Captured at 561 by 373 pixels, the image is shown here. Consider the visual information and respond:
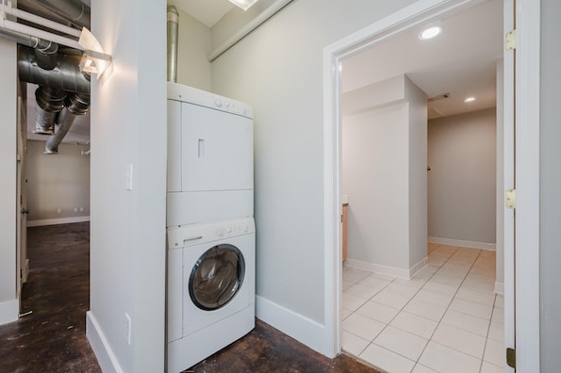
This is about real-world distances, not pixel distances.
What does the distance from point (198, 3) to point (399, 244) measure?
139 inches

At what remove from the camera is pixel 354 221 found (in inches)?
134

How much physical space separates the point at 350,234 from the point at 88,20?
12.2ft

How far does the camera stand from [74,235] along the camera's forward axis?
5841mm

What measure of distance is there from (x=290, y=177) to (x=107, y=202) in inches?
49.4

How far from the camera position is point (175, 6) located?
2308 mm

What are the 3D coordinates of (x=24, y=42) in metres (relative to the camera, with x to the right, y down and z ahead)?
(-2.14, -1.20, 1.99)

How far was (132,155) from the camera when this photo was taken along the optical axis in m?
1.19

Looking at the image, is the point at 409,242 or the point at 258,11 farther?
the point at 409,242

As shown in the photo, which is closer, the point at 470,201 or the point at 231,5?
the point at 231,5

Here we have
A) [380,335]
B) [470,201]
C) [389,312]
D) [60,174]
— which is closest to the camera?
[380,335]

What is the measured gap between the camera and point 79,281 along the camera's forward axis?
3.02 meters

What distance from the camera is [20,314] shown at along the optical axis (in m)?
2.21

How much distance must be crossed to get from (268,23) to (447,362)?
2.87 m

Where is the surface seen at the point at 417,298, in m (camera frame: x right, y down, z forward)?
(1.45, 1.18, 2.42)

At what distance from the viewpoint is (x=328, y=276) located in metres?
1.58

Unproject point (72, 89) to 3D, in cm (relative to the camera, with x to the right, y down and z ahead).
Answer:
(-220, -103, 252)

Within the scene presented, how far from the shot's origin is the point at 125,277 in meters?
1.27

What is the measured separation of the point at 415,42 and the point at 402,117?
97cm

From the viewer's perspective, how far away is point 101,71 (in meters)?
1.61

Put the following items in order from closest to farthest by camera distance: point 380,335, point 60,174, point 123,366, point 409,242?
point 123,366, point 380,335, point 409,242, point 60,174

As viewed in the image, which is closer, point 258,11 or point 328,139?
point 328,139

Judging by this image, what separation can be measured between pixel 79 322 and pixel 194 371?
1349mm
